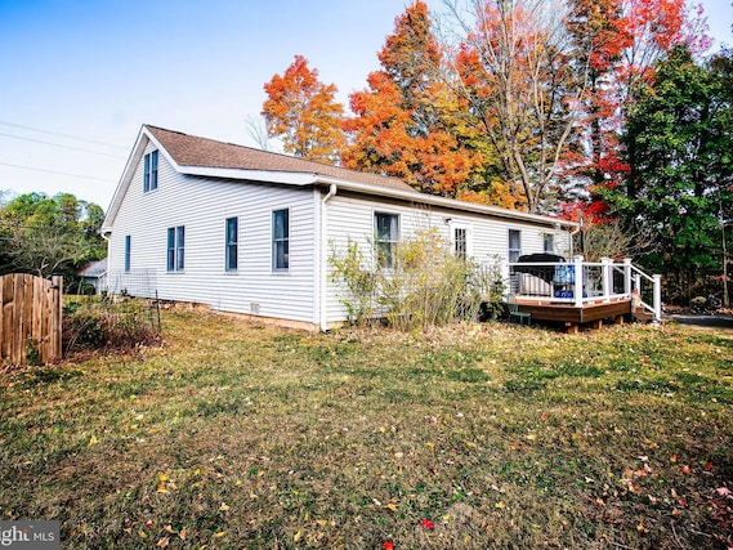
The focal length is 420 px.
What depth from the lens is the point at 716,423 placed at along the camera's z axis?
11.8 ft

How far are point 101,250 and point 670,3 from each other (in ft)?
119

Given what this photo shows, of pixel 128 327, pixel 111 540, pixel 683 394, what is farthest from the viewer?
pixel 128 327

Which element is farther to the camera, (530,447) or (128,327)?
(128,327)

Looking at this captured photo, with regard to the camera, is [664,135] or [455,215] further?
[664,135]

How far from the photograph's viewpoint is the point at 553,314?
345 inches

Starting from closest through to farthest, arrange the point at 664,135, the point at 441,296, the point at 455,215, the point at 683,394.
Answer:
the point at 683,394 < the point at 441,296 < the point at 455,215 < the point at 664,135

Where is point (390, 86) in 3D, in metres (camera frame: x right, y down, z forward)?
(1.25, -9.45, 21.03)

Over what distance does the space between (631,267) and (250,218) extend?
10.1 m

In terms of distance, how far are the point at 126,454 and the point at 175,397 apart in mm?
1388

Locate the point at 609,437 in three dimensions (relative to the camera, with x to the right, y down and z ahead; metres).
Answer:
(1.98, 1.32, 3.34)

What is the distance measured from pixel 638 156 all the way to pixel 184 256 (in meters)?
17.4

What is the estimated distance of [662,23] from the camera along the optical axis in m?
16.8

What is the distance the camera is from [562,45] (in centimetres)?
1699

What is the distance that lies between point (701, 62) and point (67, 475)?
2178cm

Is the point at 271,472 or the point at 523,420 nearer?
the point at 271,472

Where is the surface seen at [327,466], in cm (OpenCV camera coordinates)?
(-26, 133, 292)

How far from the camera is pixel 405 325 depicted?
836cm

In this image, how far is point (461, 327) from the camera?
8546 millimetres

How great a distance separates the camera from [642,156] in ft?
53.6

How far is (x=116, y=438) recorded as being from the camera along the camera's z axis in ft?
11.2

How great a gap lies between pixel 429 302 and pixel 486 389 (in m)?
3.73

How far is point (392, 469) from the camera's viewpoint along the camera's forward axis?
2.88 metres
